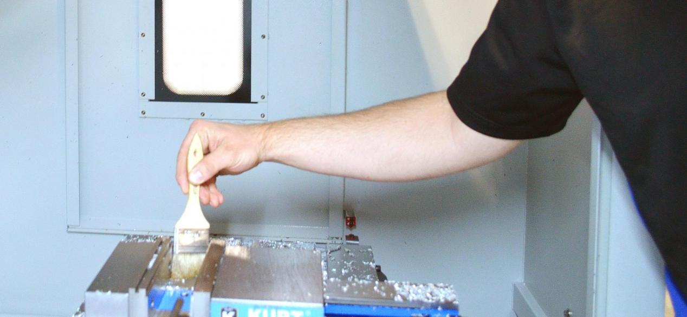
Q: The paint brush @ column 191, row 225 — real length? Roughly is fine. Don't use digits.
A: Twenty centimetres
Q: Is the paint brush @ column 191, row 225's width under 8 centimetres? Answer yes or no.
A: Yes
